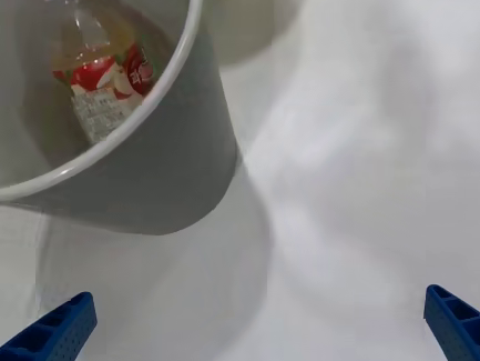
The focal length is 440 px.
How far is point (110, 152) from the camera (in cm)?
19.4
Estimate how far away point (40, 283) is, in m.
0.416
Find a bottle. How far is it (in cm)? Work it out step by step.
Pixel: (100, 57)
Edge pixels: (51, 60), (129, 18)
Span in pixels = √((129 − 51)² + (60 − 18)²) = 89 px
Actual span ≈ 6.3 cm
Distance from the camera = focal length × actual span / span in pixels = 440 × 6.3 / 89 = 31.1 cm
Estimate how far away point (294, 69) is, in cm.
44.8
